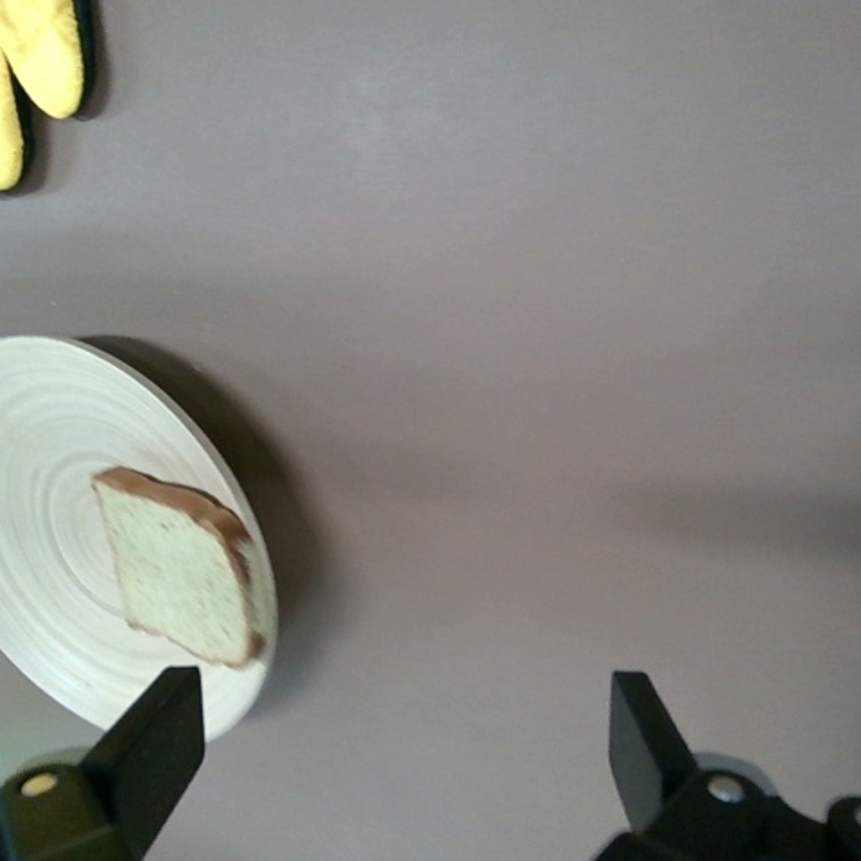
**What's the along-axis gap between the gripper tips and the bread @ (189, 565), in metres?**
0.245 m

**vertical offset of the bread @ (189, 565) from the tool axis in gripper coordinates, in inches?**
1.9 in down

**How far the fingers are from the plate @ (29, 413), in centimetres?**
40.9 cm

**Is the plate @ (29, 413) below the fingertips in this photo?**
no

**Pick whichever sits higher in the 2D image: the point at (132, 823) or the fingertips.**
the fingertips

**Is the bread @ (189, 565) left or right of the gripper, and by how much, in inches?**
5.8 in left

